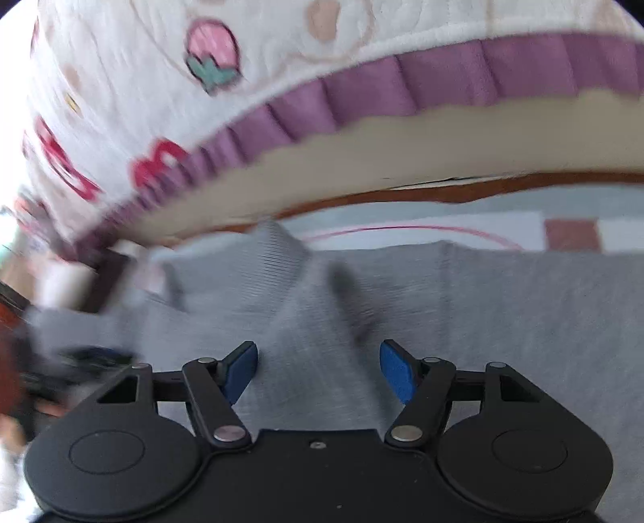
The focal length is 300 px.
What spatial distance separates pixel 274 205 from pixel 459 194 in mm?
209

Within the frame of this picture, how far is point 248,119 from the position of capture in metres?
0.238

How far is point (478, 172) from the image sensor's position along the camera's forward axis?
205 millimetres

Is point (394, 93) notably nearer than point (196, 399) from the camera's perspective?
No

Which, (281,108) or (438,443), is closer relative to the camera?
(438,443)

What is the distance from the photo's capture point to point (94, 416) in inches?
1.97

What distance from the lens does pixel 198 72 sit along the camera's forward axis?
7.89 inches

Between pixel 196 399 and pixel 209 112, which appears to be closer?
pixel 196 399

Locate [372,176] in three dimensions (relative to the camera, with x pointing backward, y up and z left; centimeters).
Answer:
(-25.6, 8.8, -4.9)

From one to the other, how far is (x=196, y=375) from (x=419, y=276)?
0.521 feet

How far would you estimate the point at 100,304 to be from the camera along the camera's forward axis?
1.598 feet

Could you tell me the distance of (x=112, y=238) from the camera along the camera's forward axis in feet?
2.190

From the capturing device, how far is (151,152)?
31.9 centimetres

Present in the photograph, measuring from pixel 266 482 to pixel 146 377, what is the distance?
5.3cm

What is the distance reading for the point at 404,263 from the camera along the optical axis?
0.209 m

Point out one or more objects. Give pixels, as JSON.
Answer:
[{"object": "sweater", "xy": [278, 257]}]

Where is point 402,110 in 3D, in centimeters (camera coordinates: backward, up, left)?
(-18.5, 11.6, -6.0)

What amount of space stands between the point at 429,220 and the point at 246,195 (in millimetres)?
220
